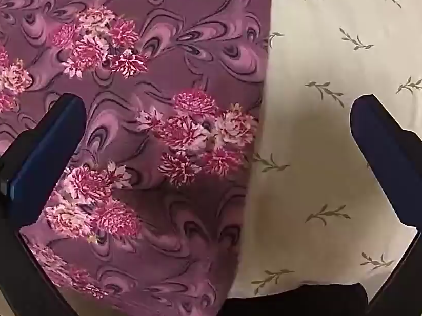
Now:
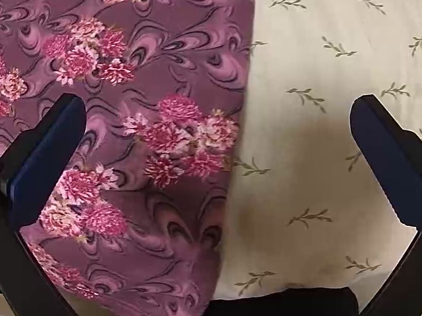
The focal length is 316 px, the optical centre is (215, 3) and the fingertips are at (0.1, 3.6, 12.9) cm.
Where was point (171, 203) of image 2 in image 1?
[188, 202]
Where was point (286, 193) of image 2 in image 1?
[305, 190]
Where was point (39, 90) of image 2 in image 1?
[45, 83]
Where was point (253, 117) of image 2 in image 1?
[272, 111]
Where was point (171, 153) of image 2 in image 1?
[187, 150]
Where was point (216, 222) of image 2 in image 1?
[235, 221]
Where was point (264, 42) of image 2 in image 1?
[282, 33]
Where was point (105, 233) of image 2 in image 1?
[117, 234]
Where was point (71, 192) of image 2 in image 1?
[81, 191]
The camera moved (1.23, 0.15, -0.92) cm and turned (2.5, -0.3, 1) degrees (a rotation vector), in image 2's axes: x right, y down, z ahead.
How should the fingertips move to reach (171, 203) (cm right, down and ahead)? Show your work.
In image 1: (188, 202)
Lens distortion: too large to triangulate
Depth by eye ~ 14.8 cm
Right of the camera ~ -2.4 cm
Down from the camera ~ 11.0 cm
Offset = (right, down, depth) - fingertips = (-2.4, 11.0, 14.8) - (0.1, 3.6, 12.9) = (-2.5, 7.4, 1.9) cm
Is that point where the fingertips would close? no
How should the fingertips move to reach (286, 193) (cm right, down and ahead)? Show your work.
In image 1: (305, 190)
Lens distortion: too large to triangulate
Depth by eye ~ 15.6 cm
Right of the camera ~ 4.1 cm
Down from the camera ~ 11.1 cm
Offset = (right, down, depth) - fingertips = (4.1, 11.1, 15.6) - (0.1, 3.6, 12.9) = (4.0, 7.5, 2.7) cm
Is that point where the fingertips would close? no
